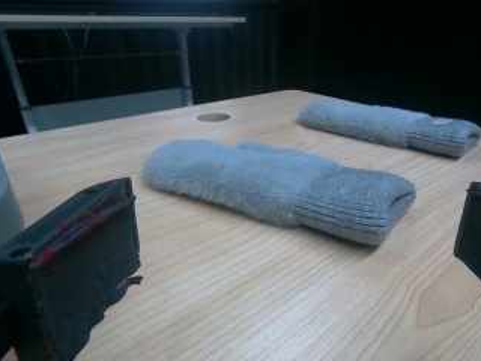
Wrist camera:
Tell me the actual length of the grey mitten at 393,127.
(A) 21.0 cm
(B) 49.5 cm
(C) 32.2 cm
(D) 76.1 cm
A
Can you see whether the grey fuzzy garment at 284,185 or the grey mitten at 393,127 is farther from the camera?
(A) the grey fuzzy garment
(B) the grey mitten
B
